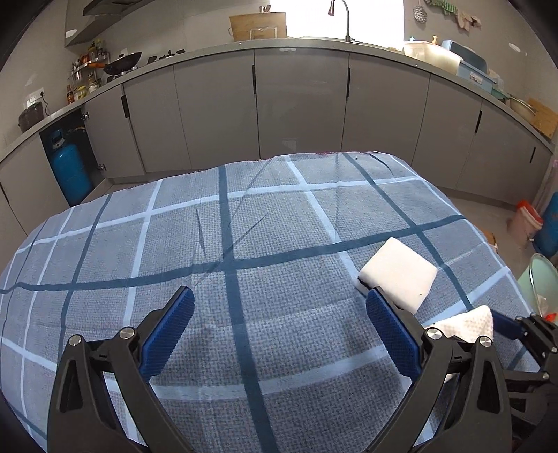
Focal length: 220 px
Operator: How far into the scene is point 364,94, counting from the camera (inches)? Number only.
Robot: 31.6
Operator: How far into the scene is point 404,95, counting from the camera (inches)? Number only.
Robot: 29.8
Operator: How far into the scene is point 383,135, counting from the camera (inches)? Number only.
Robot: 36.7
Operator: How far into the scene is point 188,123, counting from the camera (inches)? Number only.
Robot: 38.9
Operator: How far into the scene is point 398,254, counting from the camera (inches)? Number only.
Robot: 6.3
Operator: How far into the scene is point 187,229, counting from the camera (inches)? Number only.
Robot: 8.6
